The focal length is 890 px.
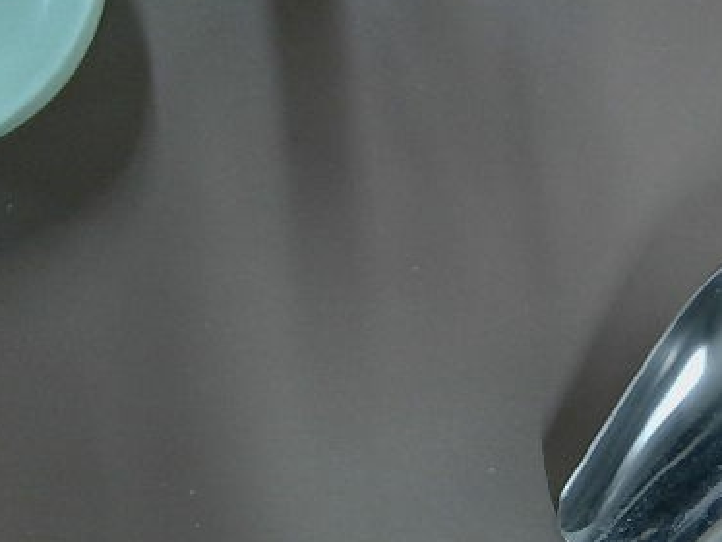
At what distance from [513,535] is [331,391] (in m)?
0.085

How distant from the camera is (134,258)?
12.61 inches

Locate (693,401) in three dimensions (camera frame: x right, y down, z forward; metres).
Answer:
(0.115, 0.045, 0.298)

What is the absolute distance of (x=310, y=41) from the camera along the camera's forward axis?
0.321 metres

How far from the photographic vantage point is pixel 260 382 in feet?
1.050

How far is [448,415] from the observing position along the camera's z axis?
0.320 m

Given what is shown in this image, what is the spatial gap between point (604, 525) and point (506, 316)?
0.083 m

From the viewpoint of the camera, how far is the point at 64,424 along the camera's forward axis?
32.0 cm

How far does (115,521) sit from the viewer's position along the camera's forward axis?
320 millimetres

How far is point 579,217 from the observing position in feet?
1.051

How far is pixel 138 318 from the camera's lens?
12.61 inches

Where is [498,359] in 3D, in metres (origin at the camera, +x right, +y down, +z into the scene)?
(0.050, 0.032, 0.320)

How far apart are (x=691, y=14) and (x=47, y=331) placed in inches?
10.06

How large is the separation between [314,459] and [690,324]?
139 mm

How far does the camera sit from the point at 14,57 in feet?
1.022

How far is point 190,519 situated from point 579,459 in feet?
0.462

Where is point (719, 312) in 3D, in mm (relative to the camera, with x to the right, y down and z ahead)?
(120, 14, 289)

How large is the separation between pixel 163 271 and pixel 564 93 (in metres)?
0.156
